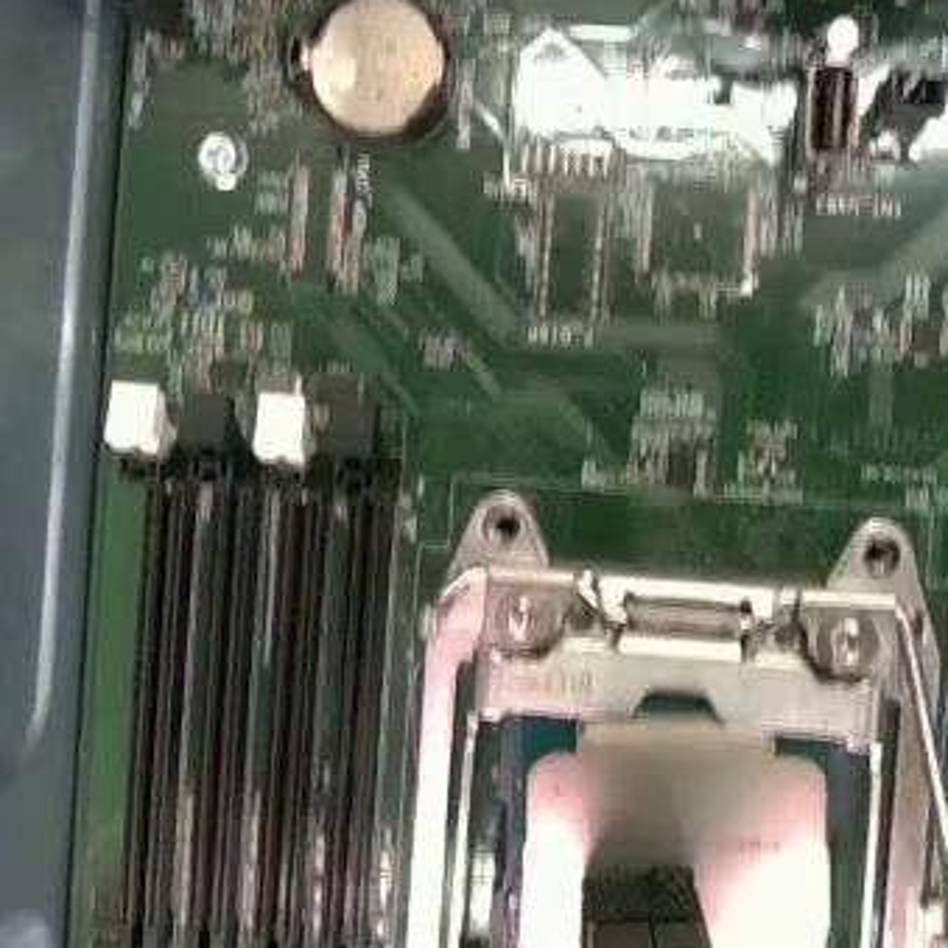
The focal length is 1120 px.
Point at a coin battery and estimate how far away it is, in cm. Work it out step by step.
Location: (376, 65)
Edge pixels: (326, 113), (425, 15)
Size in pixels = √((425 - 326)² + (113 - 15)²) = 139 px
Actual size ≈ 2.0 cm
Depth = focal length × actual size / size in pixels = 1120 × 2.0 / 139 = 16.1 cm
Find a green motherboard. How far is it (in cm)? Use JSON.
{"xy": [613, 322], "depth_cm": 16.5}
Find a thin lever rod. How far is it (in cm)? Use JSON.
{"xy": [938, 809], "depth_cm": 16.1}
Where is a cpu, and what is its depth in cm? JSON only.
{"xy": [652, 792], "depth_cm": 15.6}
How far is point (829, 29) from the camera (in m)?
0.152
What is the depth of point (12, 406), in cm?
15.0
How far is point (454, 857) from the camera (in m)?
0.163
